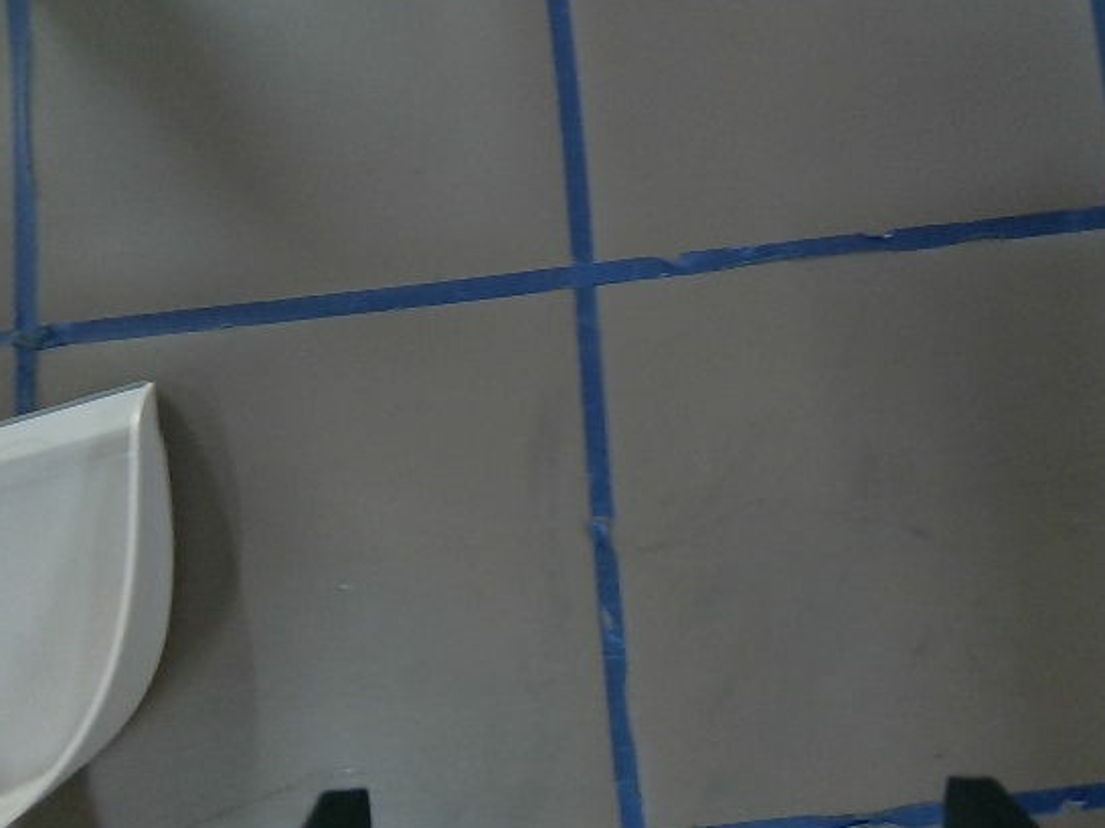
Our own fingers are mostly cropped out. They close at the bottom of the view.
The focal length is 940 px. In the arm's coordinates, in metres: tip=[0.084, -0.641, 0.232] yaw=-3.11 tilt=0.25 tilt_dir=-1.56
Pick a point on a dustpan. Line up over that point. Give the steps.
Dustpan: at (47, 501)
Going straight down, the gripper lands at: (614, 692)
Error right in the image: about -0.236 m
Error up in the image: about 0.082 m
Image right, in the arm's axes = (cos(yaw), sin(yaw)) = (cos(-3.11), sin(-3.11)) = (-1.000, -0.032)
Image up, in the arm's axes = (-sin(yaw), cos(yaw)) = (0.032, -1.000)
Move = error right * image right + error up * image up = -0.236 * (-1.000, -0.032) + 0.082 * (0.032, -1.000) = (0.239, -0.074) m
New position = tip + move = (0.084, -0.641) + (0.239, -0.074) = (0.323, -0.715) m
Length of the move = sqrt(0.239^2 + (-0.074)^2) = 0.250 m
Already lined up (within 0.02 m)? 0.250 >= 0.02, so no
